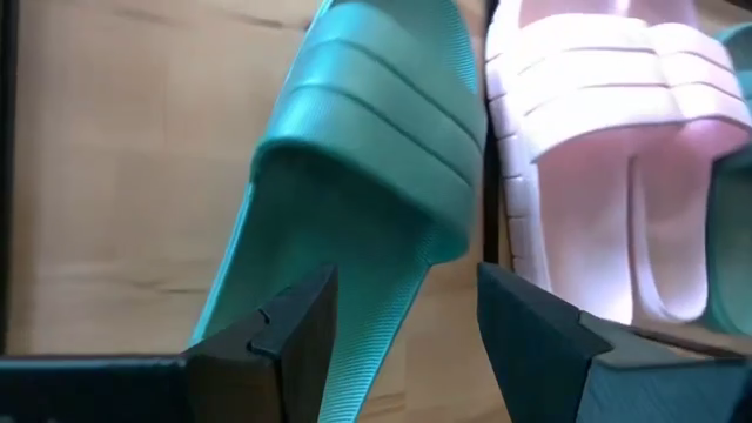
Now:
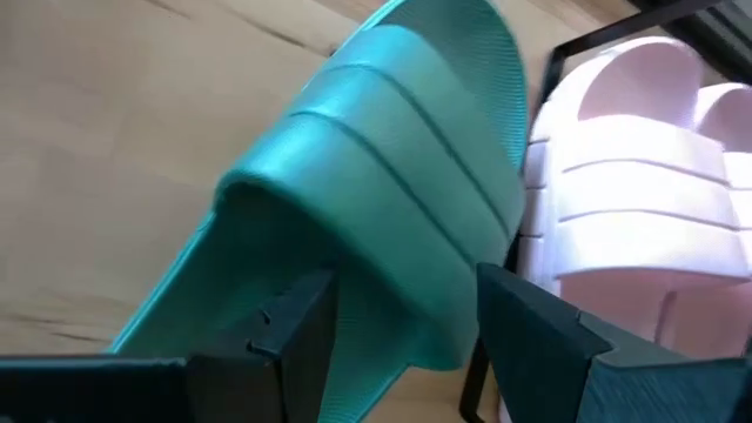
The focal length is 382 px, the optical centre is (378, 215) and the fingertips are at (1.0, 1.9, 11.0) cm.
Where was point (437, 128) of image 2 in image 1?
[401, 74]
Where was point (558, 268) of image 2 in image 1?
[532, 154]
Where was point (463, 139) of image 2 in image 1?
[423, 78]
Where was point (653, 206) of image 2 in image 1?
[596, 82]
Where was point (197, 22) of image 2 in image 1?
[195, 27]
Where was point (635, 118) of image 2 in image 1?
[566, 15]
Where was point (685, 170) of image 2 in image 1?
[616, 48]
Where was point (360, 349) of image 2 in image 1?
[390, 259]
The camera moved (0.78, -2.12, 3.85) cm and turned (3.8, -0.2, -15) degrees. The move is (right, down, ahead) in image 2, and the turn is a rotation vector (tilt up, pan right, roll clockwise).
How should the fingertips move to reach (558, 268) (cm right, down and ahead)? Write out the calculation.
In image 1: (532, 154)
Lens distortion: small
With the camera's turn undone = (532, 154) rotated by (-3.8, 0.2, 15) degrees = (540, 221)
Parallax in y = 221 - 268 = -47 px
Pixels from centre = 221 - 215 = 6 px
Depth = (focal length · move down - pixels from centre · move ahead) / parallax = (382 · (-2.12) - 6 · 3.85) / (-47) = (-809.84 - 23.1) / (-47) = -832.94 / (-47) = 17.7 cm
Right of the camera = (x - centre x) · depth / focal length = (558 - 378) · 17.7 / 382 = 8.3 cm
Down from the camera = (y - centre y) · depth / focal length = (268 - 215) · 17.7 / 382 = 2.5 cm
Offset = (right, down, depth) - fingertips = (8.3, 2.5, 17.7) - (1.0, 1.9, 11.0) = (7.3, 0.6, 6.7) cm
If I closed now, would that point be between the fingertips? no
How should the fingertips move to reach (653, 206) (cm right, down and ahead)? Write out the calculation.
In image 1: (596, 82)
Lens distortion: small
With the camera's turn undone = (596, 82) rotated by (-3.8, 0.2, 15) degrees = (618, 169)
Parallax in y = 169 - 206 = -37 px
Pixels from centre = 169 - 215 = -46 px
Depth = (focal length · move down - pixels from centre · move ahead) / parallax = (382 · (-2.12) - (-46) · 3.85) / (-37) = (-809.84 - (-177.1)) / (-37) = -632.74 / (-37) = 17.1 cm
Right of the camera ≈ 12.5 cm
Down from the camera ≈ -0.4 cm
Offset = (right, down, depth) - fingertips = (12.5, -0.4, 17.1) - (1.0, 1.9, 11.0) = (11.5, -2.3, 6.1) cm
If I closed now, would that point be between the fingertips? no
